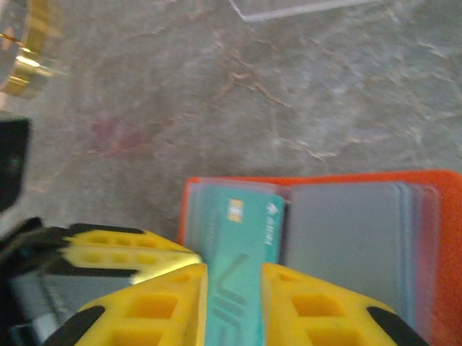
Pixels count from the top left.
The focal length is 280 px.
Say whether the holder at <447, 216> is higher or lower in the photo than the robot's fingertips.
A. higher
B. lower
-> A
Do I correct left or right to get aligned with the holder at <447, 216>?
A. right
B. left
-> A
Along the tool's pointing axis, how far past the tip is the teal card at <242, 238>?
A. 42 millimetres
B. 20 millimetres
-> A
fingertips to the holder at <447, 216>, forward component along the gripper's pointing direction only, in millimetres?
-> 15 millimetres.
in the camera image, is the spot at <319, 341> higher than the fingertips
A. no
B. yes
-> A
